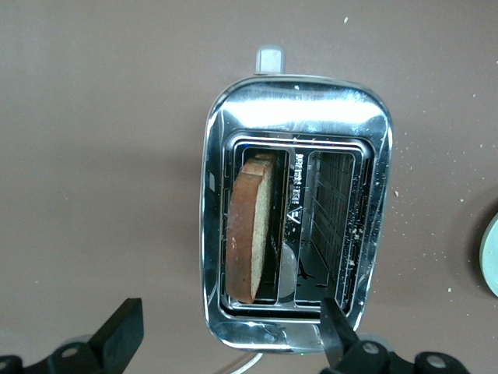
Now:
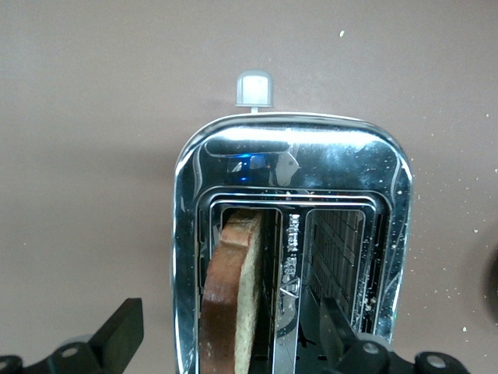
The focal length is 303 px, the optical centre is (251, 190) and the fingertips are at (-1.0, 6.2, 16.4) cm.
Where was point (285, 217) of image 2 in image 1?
[292, 157]
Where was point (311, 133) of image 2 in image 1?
[314, 90]
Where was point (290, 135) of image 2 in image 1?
[298, 91]
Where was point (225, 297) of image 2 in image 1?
[247, 205]
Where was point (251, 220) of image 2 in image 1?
[265, 160]
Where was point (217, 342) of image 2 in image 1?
[239, 237]
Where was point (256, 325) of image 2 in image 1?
[266, 251]
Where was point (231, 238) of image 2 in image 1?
[250, 171]
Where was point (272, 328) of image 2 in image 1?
[278, 255]
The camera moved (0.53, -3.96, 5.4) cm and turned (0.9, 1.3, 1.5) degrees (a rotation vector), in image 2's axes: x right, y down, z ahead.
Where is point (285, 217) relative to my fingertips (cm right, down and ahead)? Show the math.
Match in image 1: (292, 157)
Lens distortion: small
Without the rotation = (292, 157) rotated by (-0.9, -1.3, -1.5) degrees = (284, 161)
Parallax in y = 161 - 217 = -56 px
Pixels from centre = 161 - 190 = -29 px
Depth = (focal length * move down - pixels from centre * move ahead) / parallax = (303 * (-3.96) - (-29) * 5.4) / (-56) = (-1199.88 - (-156.6)) / (-56) = -1043.28 / (-56) = 18.6 cm
Right of the camera = (x - centre x) * depth / focal length = (285 - 251) * 18.6 / 303 = 2.1 cm
Down from the camera = (y - centre y) * depth / focal length = (217 - 190) * 18.6 / 303 = 1.7 cm
Offset = (right, down, depth) - fingertips = (2.1, 1.7, 18.6) - (-1.0, 6.2, 16.4) = (3.1, -4.5, 2.2) cm
Is that point where the fingertips would close? no
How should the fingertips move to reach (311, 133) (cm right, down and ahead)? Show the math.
Match in image 1: (314, 90)
Lens distortion: small
Without the rotation = (314, 90) rotated by (-0.9, -1.3, -1.5) degrees = (304, 94)
Parallax in y = 94 - 133 = -39 px
Pixels from centre = 94 - 190 = -96 px
Depth = (focal length * move down - pixels from centre * move ahead) / parallax = (303 * (-3.96) - (-96) * 5.4) / (-39) = (-1199.88 - (-518.4)) / (-39) = -681.48 / (-39) = 17.5 cm
Right of the camera = (x - centre x) * depth / focal length = (311 - 251) * 17.5 / 303 = 3.5 cm
Down from the camera = (y - centre y) * depth / focal length = (133 - 190) * 17.5 / 303 = -3.3 cm
Offset = (right, down, depth) - fingertips = (3.5, -3.3, 17.5) - (-1.0, 6.2, 16.4) = (4.5, -9.5, 1.1) cm
Is that point where the fingertips would close? no
